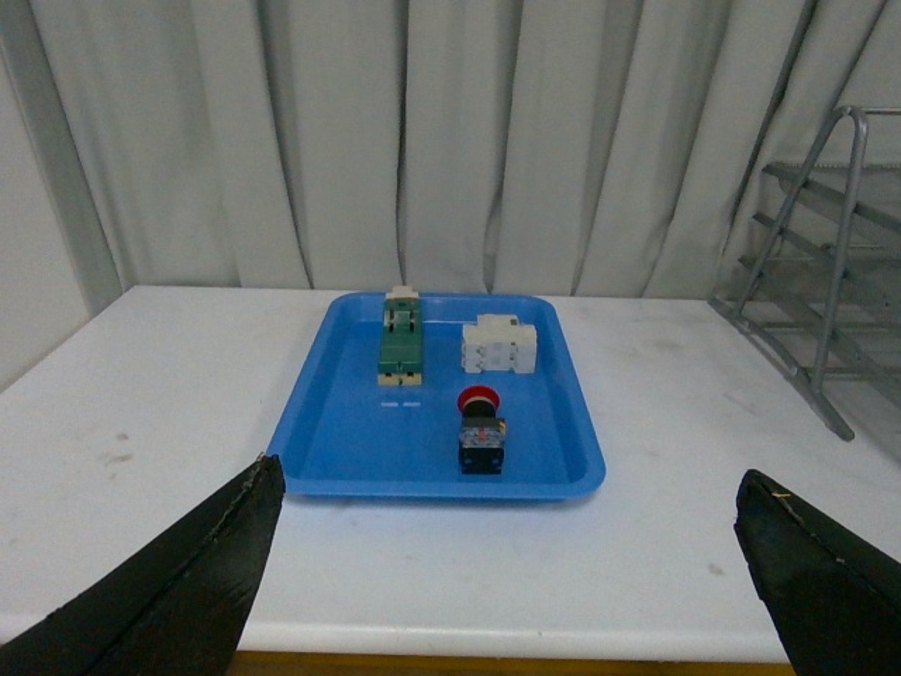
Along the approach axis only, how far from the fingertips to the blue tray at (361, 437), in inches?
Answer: 12.4
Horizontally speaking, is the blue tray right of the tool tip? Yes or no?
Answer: no
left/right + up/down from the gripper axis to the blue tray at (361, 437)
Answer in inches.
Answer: left: 3.4 / down: 9.8
